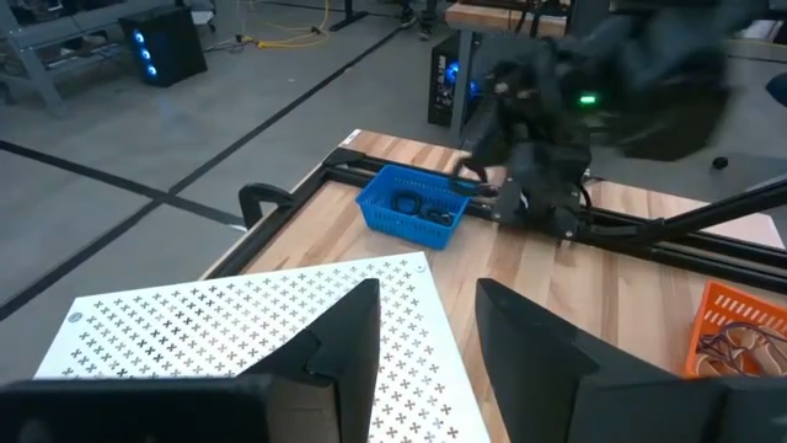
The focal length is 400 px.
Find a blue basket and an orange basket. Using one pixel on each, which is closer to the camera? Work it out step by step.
Blue basket: pixel (397, 179), depth ~ 67.1 cm
Orange basket: pixel (728, 305), depth ~ 47.0 cm
Compare the depths: 47.0 < 67.1
Closer: orange basket
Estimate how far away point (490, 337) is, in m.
0.093
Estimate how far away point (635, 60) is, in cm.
24.7
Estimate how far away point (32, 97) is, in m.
3.170
